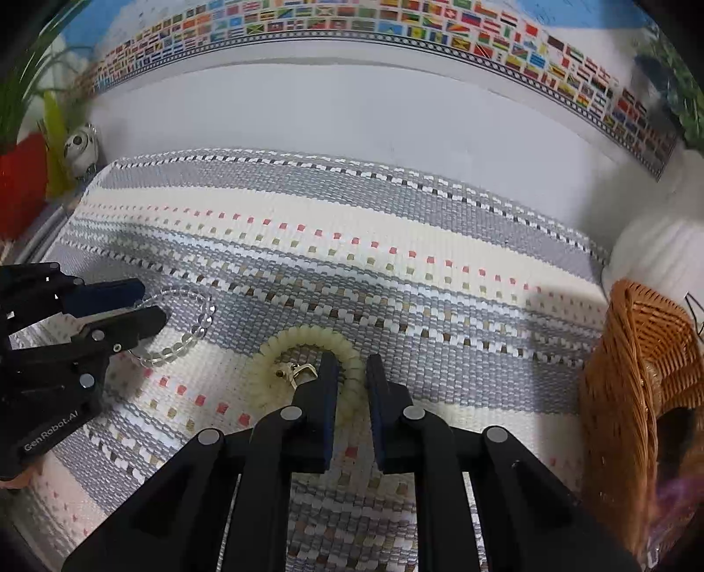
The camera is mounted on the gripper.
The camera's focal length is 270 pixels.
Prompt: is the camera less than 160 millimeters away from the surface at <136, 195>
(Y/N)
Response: N

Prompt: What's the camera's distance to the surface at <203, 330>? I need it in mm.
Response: 133

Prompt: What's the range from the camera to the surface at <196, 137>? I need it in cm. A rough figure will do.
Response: 23

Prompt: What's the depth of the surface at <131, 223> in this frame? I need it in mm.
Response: 177

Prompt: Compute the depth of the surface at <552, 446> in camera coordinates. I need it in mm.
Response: 102

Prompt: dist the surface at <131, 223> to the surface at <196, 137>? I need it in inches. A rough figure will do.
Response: 5

